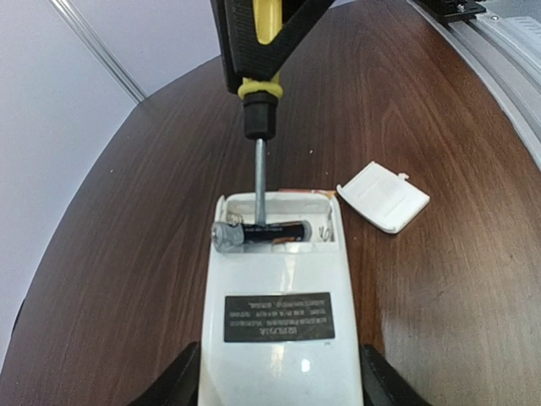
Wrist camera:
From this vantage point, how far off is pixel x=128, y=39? 59.4 cm
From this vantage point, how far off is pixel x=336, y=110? 23.8 cm
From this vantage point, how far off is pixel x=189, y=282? 19.7 cm
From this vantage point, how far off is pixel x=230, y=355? 8.2 cm
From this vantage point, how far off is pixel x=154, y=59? 64.1 cm
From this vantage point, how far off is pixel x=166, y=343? 17.2 cm
